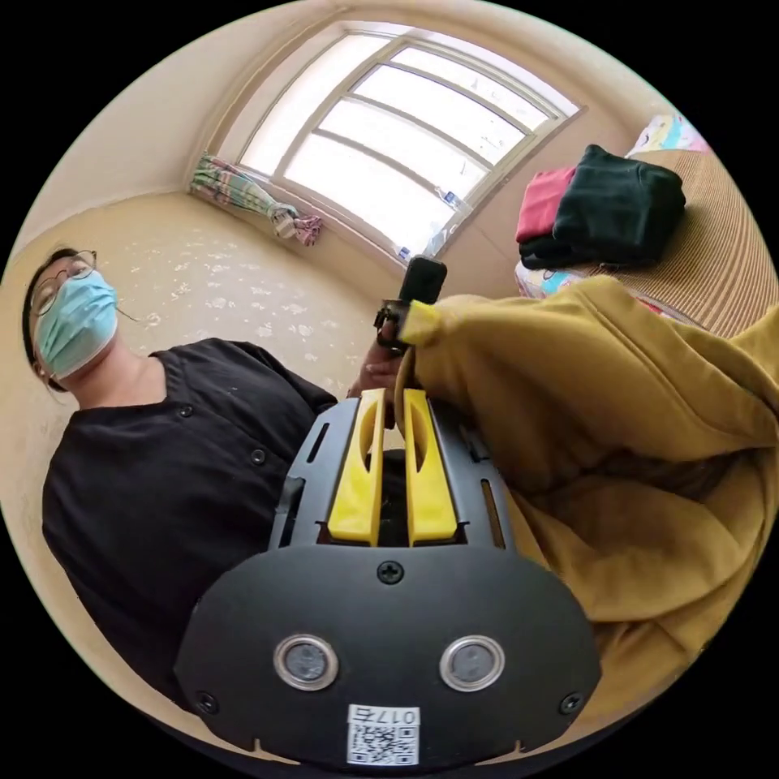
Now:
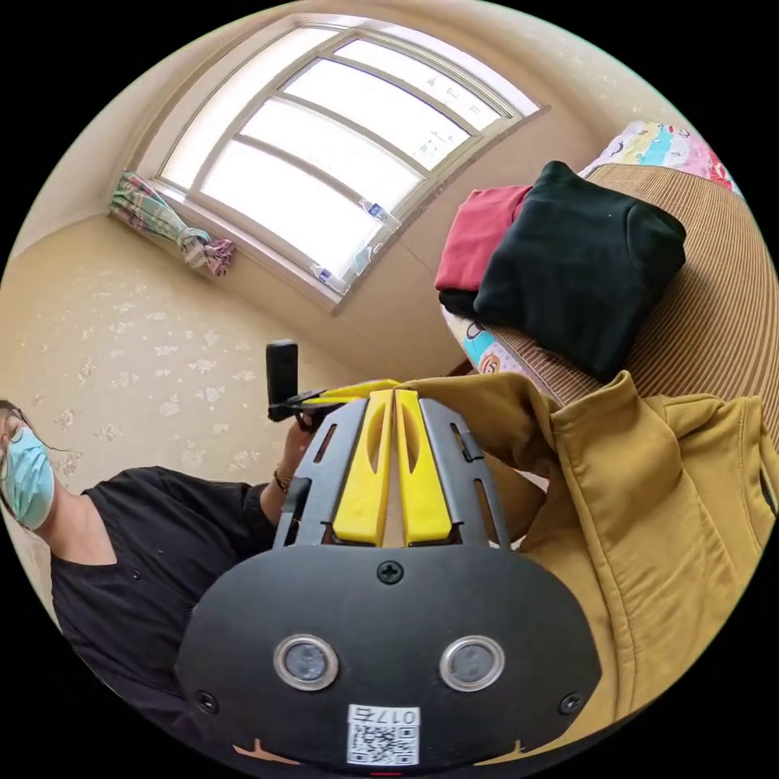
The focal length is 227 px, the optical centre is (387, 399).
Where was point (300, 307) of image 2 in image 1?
[380, 279]
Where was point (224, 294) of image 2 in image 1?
[311, 264]
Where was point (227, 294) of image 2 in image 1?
[314, 265]
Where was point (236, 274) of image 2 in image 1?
[323, 248]
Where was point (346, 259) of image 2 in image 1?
[423, 241]
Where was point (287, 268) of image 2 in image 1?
[370, 243]
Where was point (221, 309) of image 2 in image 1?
[308, 274]
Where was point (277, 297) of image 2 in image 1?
[359, 269]
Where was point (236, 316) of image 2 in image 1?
[322, 281]
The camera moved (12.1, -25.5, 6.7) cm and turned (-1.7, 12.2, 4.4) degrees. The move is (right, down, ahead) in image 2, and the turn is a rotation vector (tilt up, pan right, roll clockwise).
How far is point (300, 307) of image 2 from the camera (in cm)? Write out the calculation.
In image 1: (380, 279)
Lens distortion: too large to triangulate
Depth: about 122.1 cm
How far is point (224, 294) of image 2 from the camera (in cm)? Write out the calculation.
In image 1: (311, 264)
Lens distortion: too large to triangulate
Depth: about 106.4 cm
